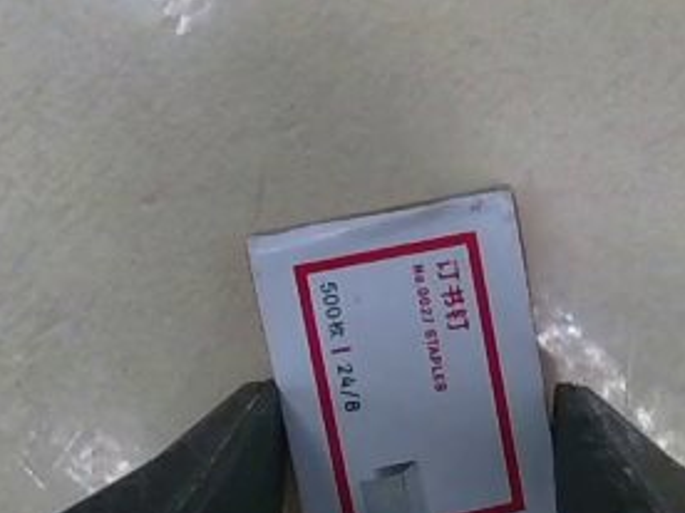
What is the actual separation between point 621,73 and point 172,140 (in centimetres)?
6.9

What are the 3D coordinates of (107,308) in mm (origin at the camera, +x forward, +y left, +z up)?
(151, 35, -8)

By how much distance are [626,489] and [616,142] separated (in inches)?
2.71

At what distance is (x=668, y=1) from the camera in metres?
0.147

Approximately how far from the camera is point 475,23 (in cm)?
14.8

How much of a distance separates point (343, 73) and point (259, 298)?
0.119ft

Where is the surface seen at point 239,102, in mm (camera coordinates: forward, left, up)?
(149, 15, 23)

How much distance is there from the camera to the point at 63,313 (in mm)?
152

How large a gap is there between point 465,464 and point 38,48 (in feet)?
0.287

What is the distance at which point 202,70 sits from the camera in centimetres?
14.8

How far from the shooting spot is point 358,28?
0.485ft

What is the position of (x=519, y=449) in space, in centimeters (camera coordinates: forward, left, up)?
(14.1, -2.6, -2.8)

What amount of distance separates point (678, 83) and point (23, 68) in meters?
0.099

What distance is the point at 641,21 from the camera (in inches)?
5.80

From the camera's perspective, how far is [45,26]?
0.486ft

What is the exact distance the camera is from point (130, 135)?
14.9cm

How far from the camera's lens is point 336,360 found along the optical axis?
5.55 inches
